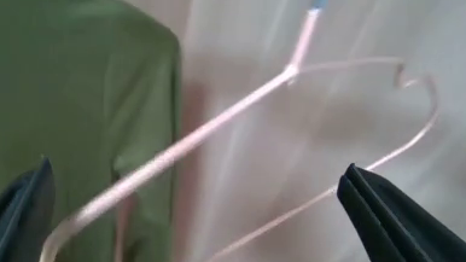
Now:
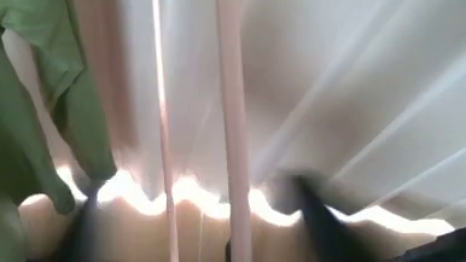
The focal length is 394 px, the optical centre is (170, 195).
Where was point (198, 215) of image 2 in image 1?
out of view
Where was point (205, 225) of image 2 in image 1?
out of view
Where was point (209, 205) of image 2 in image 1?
out of view
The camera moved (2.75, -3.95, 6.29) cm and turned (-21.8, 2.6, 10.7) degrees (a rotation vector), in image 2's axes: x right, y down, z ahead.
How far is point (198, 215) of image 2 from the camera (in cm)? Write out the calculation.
Match in image 1: out of view, so can't triangulate
Depth ~ 105.6 cm
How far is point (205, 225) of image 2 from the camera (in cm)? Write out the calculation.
Match in image 1: out of view, so can't triangulate
Depth ~ 105.0 cm
